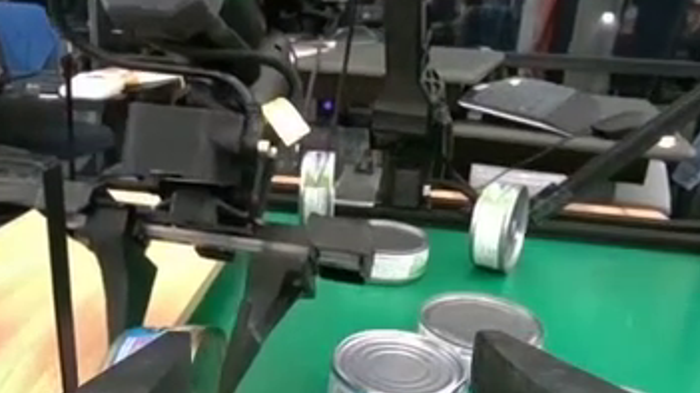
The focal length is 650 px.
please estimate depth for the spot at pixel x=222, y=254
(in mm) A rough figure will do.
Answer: 348
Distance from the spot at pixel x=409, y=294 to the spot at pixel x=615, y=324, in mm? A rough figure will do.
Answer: 167
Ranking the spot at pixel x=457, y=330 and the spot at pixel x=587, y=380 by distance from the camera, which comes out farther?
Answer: spot at pixel x=457, y=330
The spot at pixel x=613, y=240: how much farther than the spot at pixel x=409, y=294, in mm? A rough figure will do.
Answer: 179
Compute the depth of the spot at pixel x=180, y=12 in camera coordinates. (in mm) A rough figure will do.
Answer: 286
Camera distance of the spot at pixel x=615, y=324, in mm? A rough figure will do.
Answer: 548
